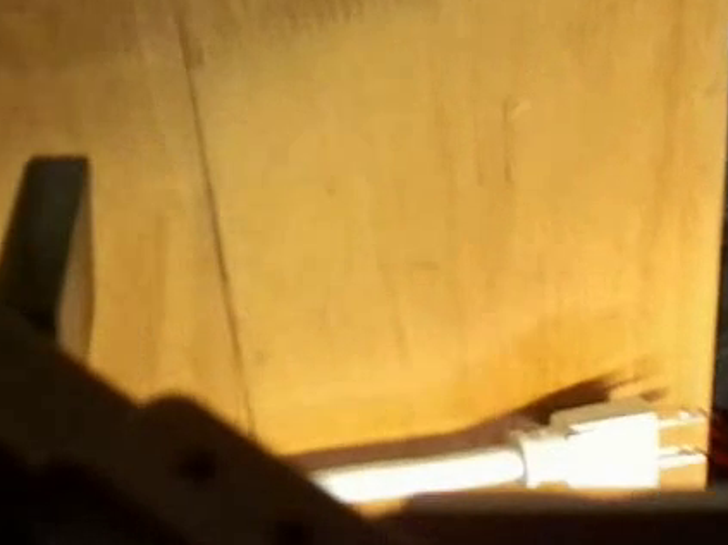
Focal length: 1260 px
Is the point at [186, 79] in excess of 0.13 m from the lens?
Yes

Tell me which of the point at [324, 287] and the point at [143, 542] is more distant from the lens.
point at [324, 287]

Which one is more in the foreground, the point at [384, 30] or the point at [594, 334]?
point at [384, 30]

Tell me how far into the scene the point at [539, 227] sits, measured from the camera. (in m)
0.353

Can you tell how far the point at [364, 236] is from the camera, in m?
0.330

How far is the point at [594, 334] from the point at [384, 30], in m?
0.127

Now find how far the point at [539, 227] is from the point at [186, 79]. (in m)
0.116

